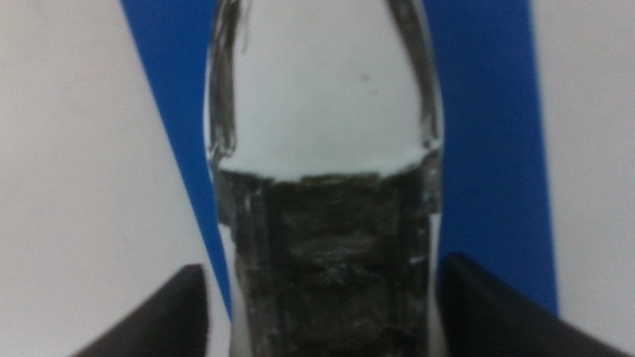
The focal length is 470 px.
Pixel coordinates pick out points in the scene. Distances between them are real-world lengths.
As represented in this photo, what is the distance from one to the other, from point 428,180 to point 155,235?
0.248 ft

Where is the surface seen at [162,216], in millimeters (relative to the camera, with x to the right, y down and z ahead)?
(-42, 10, 127)

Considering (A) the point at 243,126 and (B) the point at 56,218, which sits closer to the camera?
(A) the point at 243,126

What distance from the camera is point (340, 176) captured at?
0.089 m

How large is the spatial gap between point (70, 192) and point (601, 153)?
140mm

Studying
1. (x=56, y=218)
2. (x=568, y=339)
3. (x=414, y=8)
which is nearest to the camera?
(x=568, y=339)

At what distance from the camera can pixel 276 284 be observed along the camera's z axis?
0.308ft

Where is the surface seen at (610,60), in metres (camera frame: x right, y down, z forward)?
(0.072, -0.029, 0.115)

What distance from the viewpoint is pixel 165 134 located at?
0.121 metres

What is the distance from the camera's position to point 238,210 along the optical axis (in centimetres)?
9.3

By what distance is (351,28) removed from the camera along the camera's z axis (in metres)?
0.085

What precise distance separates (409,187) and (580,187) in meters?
0.063

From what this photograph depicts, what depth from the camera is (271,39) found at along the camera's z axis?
8.6cm

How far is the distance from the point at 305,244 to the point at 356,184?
15 mm

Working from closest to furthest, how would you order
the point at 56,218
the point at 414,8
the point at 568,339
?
1. the point at 568,339
2. the point at 414,8
3. the point at 56,218

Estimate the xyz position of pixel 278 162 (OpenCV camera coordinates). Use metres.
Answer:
(-0.007, -0.003, 0.089)

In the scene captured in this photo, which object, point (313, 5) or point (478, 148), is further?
point (478, 148)

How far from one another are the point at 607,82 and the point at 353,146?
0.073 metres

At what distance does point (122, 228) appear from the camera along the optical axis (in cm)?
12.9

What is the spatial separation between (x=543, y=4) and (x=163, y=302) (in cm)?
10.9

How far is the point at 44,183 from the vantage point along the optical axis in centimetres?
12.4

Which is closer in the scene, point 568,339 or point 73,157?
point 568,339

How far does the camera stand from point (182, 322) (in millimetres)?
98
